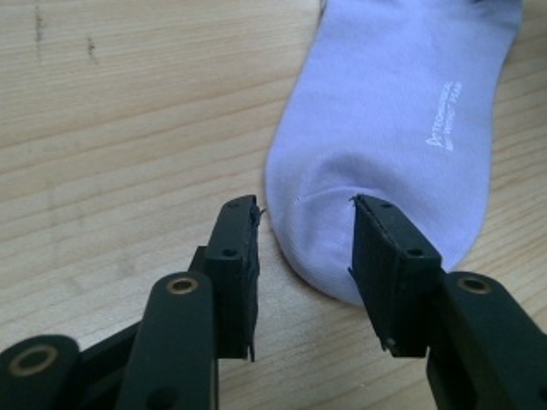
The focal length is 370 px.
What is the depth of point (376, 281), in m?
0.082
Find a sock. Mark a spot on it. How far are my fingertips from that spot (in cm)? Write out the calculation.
Where the fingertips would meet: pixel (300, 229), depth ≈ 11.4 cm
Sock: pixel (385, 132), depth ≈ 14.4 cm
Ahead = object depth - fingertip depth = 14.4 - 11.4 = 3.0 cm
Right of the fingertips ≈ 3.6 cm
Down from the fingertips ≈ -3.6 cm
Distance = sqrt(ahead^2 + right^2 + down^2) = sqrt(3.0^2 + 3.6^2 + (-3.6)^2) = 5.9 cm
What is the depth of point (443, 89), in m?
0.153
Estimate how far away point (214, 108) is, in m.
0.149
